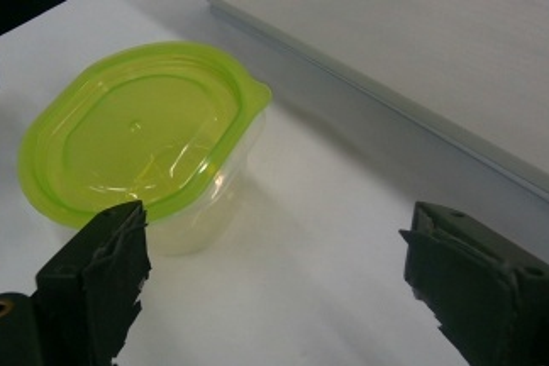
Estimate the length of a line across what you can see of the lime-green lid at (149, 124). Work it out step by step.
Physical size ≈ 10.2 cm
Edge pixels: (55, 219), (223, 51)
Apparent size = √((223 − 55)² + (219 − 51)²) = 238 px
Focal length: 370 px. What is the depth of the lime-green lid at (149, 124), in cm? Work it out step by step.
Depth = focal length × physical size / apparent size = 370 × 10.2 / 238 = 15.9 cm
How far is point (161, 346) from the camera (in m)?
0.169
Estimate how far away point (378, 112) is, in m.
0.211
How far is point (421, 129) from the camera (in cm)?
19.8
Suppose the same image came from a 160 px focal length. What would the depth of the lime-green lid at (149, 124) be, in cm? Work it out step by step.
Depth = focal length × physical size / apparent size = 160 × 10.2 / 238 = 6.9 cm
